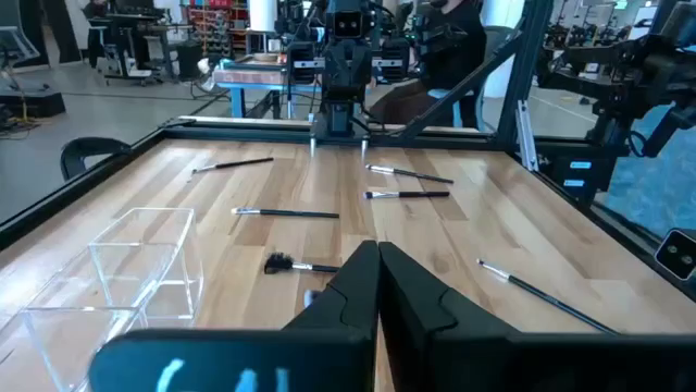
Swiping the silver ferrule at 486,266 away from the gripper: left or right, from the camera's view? right
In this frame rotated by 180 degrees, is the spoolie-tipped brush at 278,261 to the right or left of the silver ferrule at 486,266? right
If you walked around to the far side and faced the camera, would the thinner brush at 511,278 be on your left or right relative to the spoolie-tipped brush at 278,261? left
